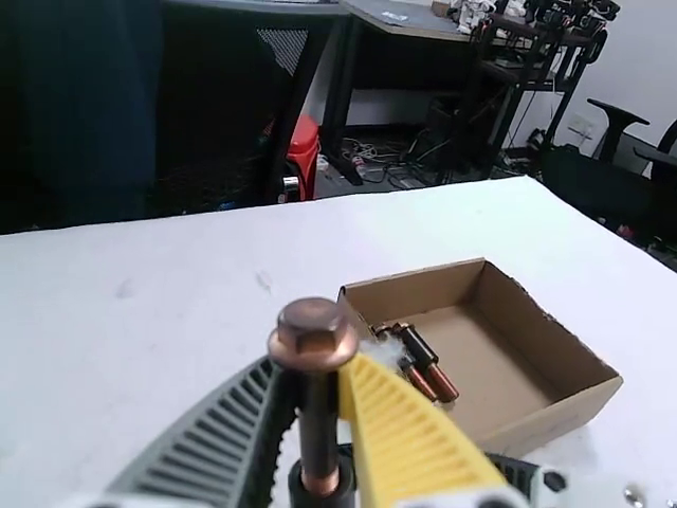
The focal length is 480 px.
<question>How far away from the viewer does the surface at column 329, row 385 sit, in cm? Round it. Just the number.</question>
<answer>11</answer>
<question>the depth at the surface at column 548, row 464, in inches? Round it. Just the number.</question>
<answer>13</answer>
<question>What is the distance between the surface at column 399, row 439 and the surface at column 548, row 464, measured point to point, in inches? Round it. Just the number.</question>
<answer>12</answer>
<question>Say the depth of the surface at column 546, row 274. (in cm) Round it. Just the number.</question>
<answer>53</answer>
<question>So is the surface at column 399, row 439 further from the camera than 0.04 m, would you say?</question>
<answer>yes</answer>
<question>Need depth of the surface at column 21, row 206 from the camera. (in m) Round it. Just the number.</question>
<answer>0.50</answer>
